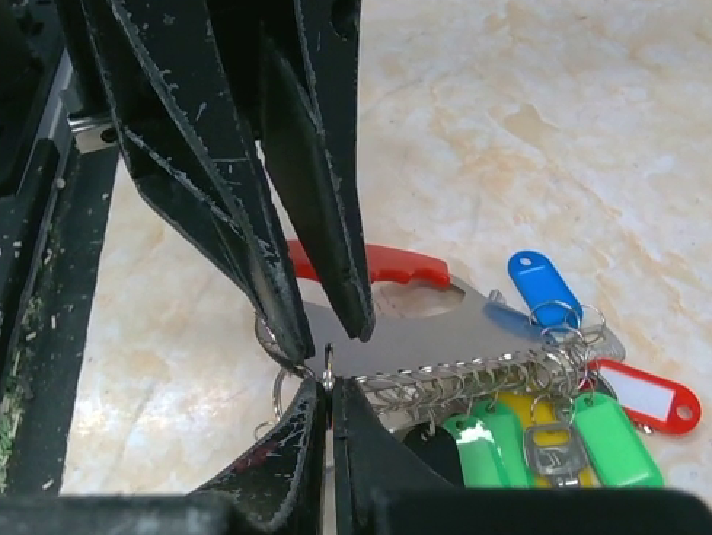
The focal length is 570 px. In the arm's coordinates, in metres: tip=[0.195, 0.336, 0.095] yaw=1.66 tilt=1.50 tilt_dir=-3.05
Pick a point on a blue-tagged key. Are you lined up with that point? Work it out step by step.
Blue-tagged key: pixel (549, 299)
Spot straight below the gripper: (334, 498)
Offset right in the image ≈ 0.095 m
Offset up in the image ≈ 0.084 m
Image right, in the arm's axes = (cos(yaw), sin(yaw)) = (cos(1.66), sin(1.66)) = (-0.089, 0.996)
Image up, in the arm's axes = (-sin(yaw), cos(yaw)) = (-0.996, -0.089)
Move = offset right * image right + offset up * image up = 0.095 * (-0.089, 0.996) + 0.084 * (-0.996, -0.089) = (-0.092, 0.087) m
New position = tip + move = (0.195, 0.336) + (-0.092, 0.087) = (0.103, 0.423) m
Distance to move = sqrt((-0.092)^2 + 0.087^2) = 0.127 m
Lined up (within 0.02 m)? 0.127 >= 0.02, so no
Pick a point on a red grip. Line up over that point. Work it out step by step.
Red grip: pixel (388, 263)
Spot straight below the gripper: (334, 498)
Offset right in the image ≈ 0.022 m
Offset up in the image ≈ 0.101 m
Image right, in the arm's axes = (cos(yaw), sin(yaw)) = (cos(1.66), sin(1.66)) = (-0.089, 0.996)
Image up, in the arm's axes = (-sin(yaw), cos(yaw)) = (-0.996, -0.089)
Move = offset right * image right + offset up * image up = 0.022 * (-0.089, 0.996) + 0.101 * (-0.996, -0.089) = (-0.103, 0.013) m
New position = tip + move = (0.195, 0.336) + (-0.103, 0.013) = (0.092, 0.349) m
Distance to move = sqrt((-0.103)^2 + 0.013^2) = 0.104 m
Already lined up (within 0.02 m)? 0.104 >= 0.02, so no
